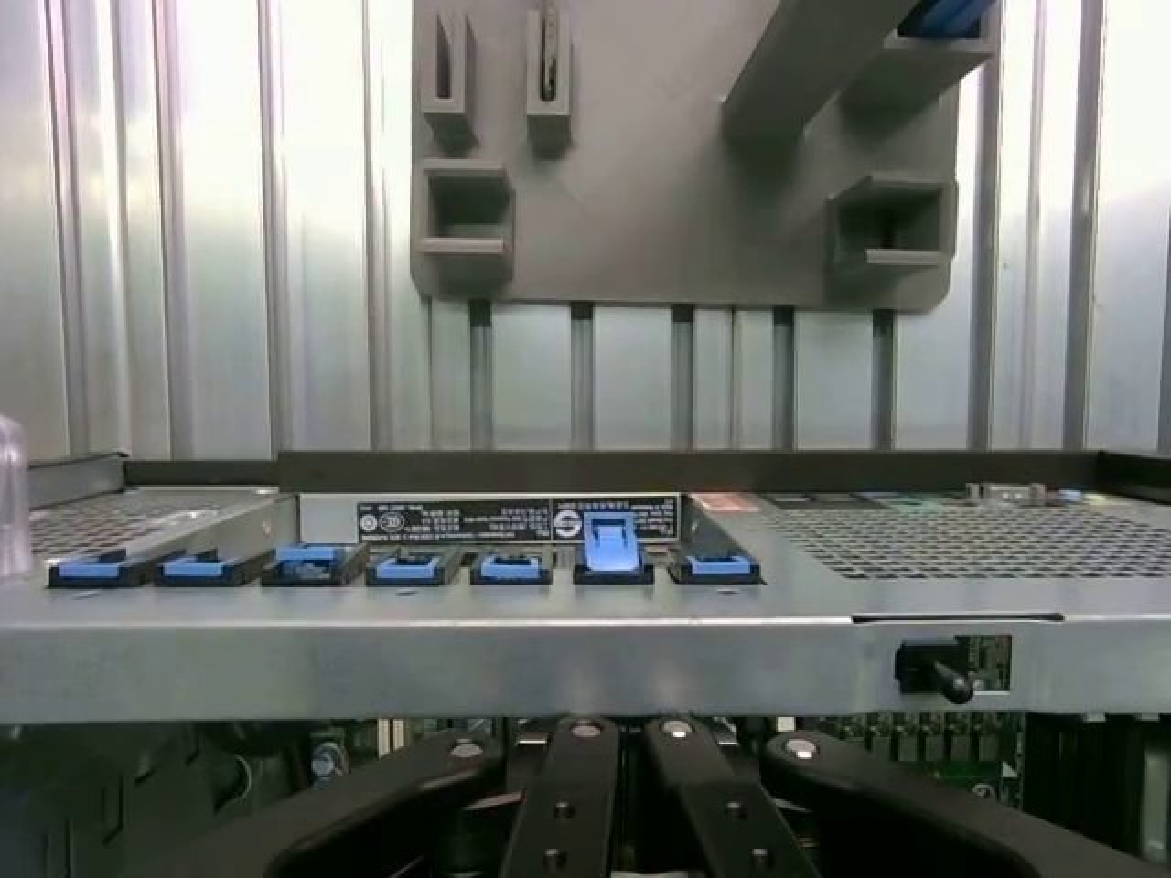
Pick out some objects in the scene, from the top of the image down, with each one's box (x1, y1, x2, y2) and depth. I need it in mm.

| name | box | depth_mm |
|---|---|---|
| gray plastic tool holder | [412, 0, 994, 311] | 276 |
| metal server chassis | [0, 454, 1171, 723] | 119 |
| blue and black latch | [575, 512, 653, 585] | 150 |
| blue and black latch | [262, 543, 370, 587] | 142 |
| blue and black latch | [49, 549, 183, 589] | 138 |
| blue and black latch | [156, 551, 273, 587] | 139 |
| blue and black latch | [668, 551, 761, 585] | 142 |
| blue and black latch | [470, 552, 553, 585] | 142 |
| black toggle switch | [895, 640, 975, 704] | 119 |
| green circuit board | [800, 712, 1025, 808] | 276 |

